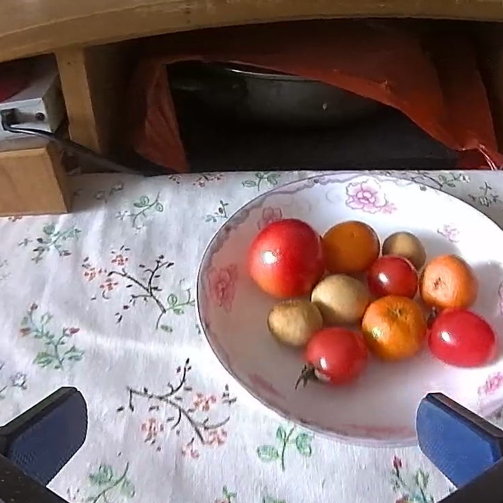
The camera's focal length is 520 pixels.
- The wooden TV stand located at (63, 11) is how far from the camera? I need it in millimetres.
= 284
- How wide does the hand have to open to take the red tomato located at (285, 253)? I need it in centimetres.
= 4
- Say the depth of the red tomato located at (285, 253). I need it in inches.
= 10
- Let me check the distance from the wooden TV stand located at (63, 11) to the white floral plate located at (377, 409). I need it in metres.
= 0.30
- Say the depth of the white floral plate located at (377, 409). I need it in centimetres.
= 24
